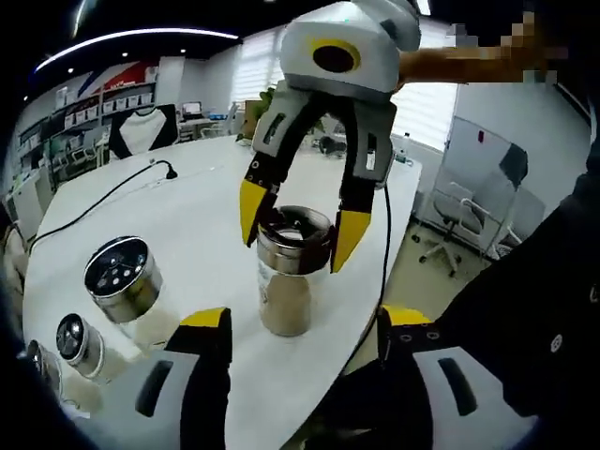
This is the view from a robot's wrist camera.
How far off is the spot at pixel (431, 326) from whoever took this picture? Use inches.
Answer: 2.9
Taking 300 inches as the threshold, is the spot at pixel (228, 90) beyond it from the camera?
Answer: No.
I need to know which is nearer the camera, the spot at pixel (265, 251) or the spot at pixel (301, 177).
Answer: spot at pixel (265, 251)
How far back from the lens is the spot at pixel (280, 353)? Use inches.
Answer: 6.4
